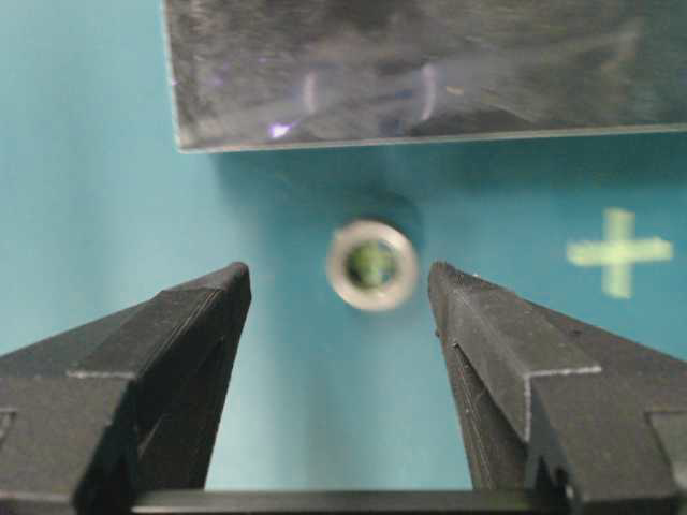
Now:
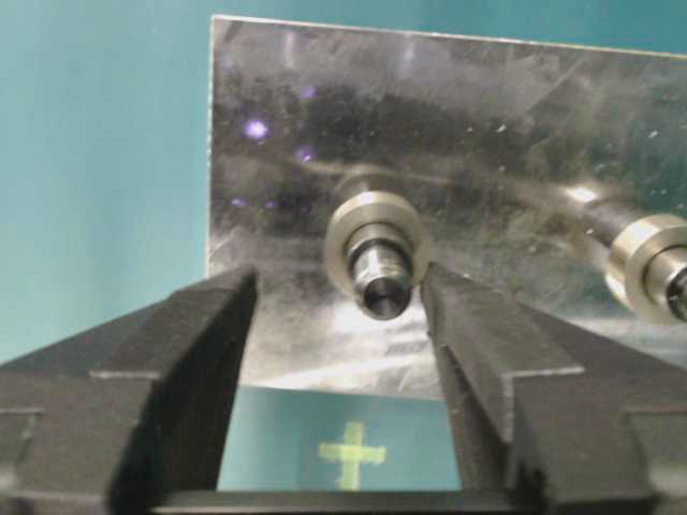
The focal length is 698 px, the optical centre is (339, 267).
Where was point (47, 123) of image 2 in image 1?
out of view
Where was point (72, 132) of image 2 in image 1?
out of view
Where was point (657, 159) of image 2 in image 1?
out of view
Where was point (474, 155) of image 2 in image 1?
out of view
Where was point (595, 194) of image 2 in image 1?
out of view
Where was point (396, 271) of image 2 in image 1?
moved
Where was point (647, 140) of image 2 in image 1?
out of view
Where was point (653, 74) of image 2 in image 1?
out of view
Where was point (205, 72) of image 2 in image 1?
out of view
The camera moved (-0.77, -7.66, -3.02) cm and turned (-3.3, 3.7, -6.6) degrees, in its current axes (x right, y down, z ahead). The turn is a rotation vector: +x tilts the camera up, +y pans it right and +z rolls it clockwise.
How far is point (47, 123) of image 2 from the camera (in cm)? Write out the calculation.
In image 1: out of view, so can't triangulate
Estimated depth ≈ 20.2 cm
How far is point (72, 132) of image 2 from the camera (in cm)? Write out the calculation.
In image 1: out of view, so can't triangulate
Estimated depth ≈ 20.3 cm
